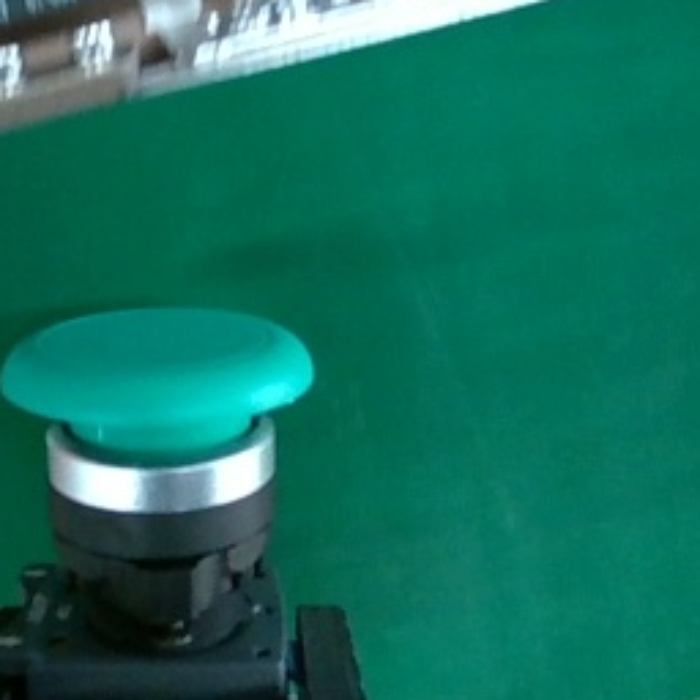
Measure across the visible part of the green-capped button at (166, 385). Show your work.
Actual span ≈ 3.8 cm
Endpoints: (1, 385), (307, 385)
Span in the image = 307 − 1 = 306 px
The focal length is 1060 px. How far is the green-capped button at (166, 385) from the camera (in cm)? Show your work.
Distance from the camera = focal length × actual span / span in the image = 1060 × 3.8 / 306 = 13.2 cm
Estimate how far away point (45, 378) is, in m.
0.129
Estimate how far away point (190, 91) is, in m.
0.165
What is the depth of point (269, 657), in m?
0.127
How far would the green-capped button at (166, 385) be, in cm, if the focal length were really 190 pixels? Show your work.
Distance from the camera = focal length × actual span / span in the image = 190 × 3.8 / 306 = 2.4 cm
